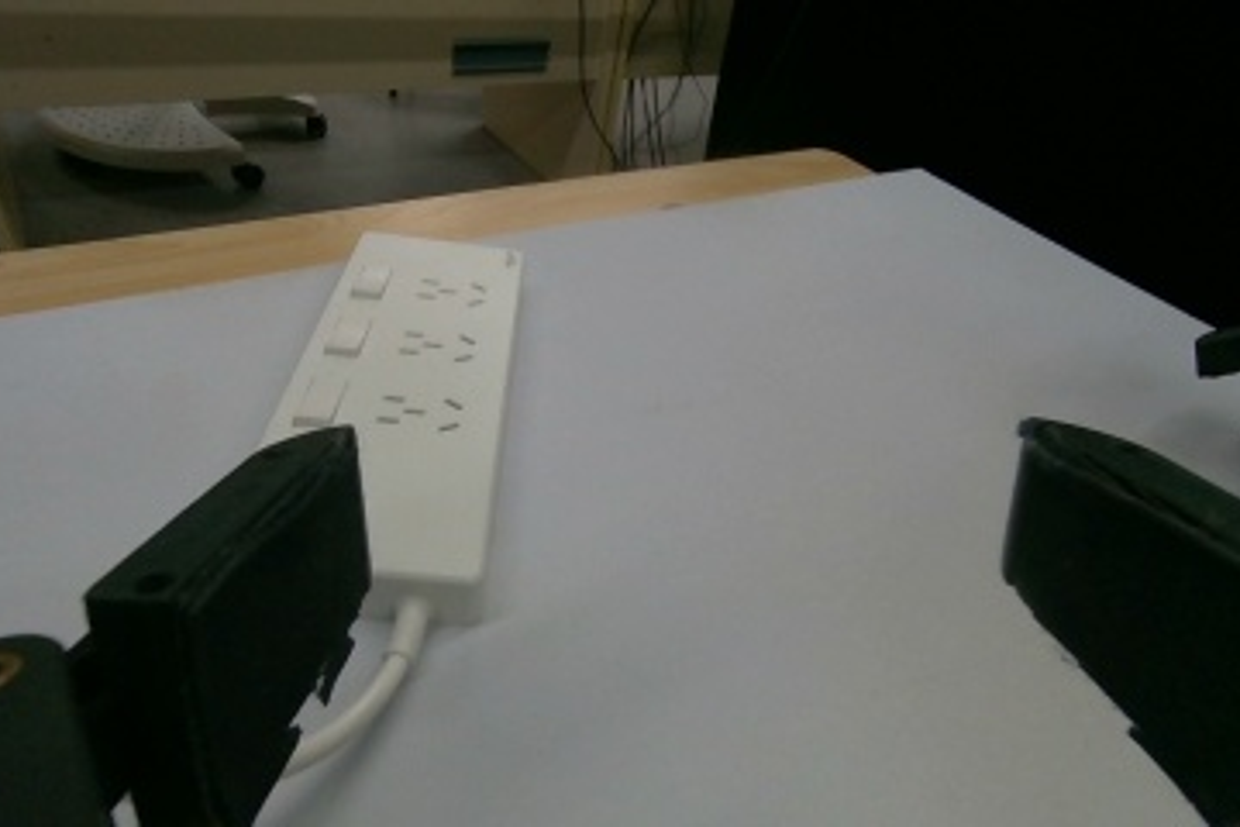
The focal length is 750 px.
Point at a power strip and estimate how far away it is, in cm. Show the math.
Position in the image: (401, 373)
Edge pixels: (275, 412), (498, 439)
Apparent size = √((498 − 275)² + (439 − 412)²) = 225 px
True size ≈ 8.4 cm
Distance = focal length × true size ÷ apparent size = 750 × 8.4 ÷ 225 = 28.0 cm
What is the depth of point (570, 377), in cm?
36.8
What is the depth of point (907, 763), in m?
0.242
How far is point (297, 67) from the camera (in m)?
1.313
